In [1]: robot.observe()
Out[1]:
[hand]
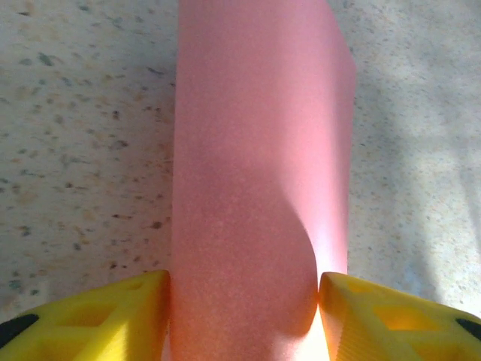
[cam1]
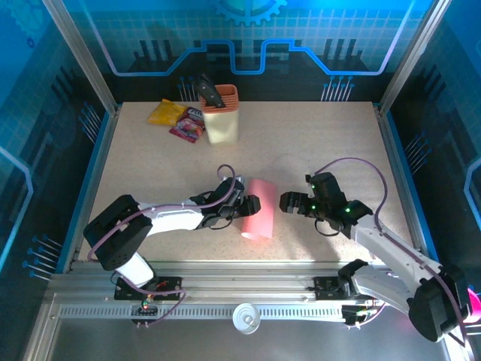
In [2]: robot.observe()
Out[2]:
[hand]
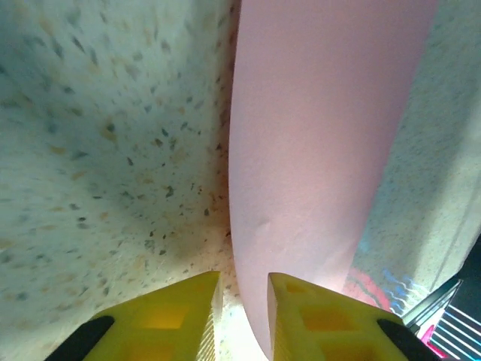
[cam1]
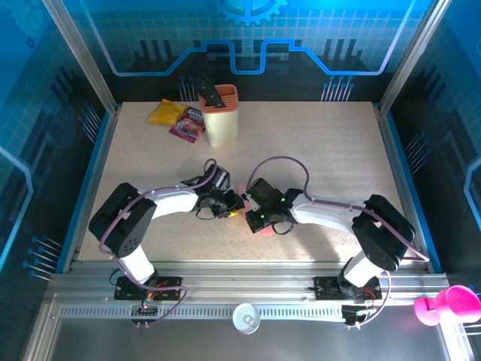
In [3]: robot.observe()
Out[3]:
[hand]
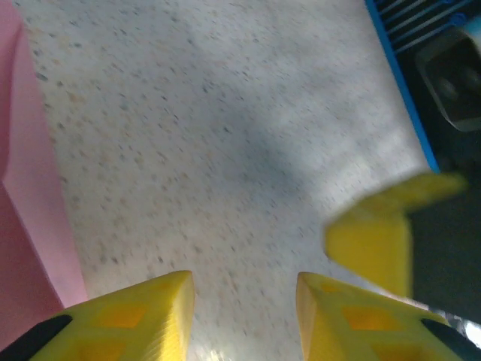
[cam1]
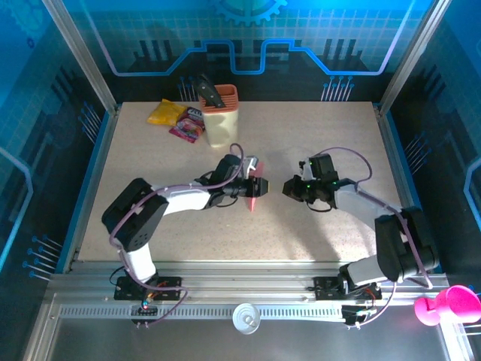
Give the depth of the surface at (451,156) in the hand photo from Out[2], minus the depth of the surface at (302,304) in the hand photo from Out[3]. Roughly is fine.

0.15 meters.

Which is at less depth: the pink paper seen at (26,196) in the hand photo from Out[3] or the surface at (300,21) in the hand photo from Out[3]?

The pink paper seen at (26,196) in the hand photo from Out[3].

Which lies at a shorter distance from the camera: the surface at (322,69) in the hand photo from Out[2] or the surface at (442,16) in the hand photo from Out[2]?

The surface at (322,69) in the hand photo from Out[2].

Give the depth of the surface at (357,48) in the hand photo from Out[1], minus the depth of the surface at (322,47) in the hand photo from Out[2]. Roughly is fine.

0.11 meters.

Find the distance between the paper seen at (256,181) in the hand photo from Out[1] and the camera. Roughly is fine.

Approx. 0.08 meters.

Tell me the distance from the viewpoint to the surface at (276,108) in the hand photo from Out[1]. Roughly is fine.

Approx. 0.08 meters.

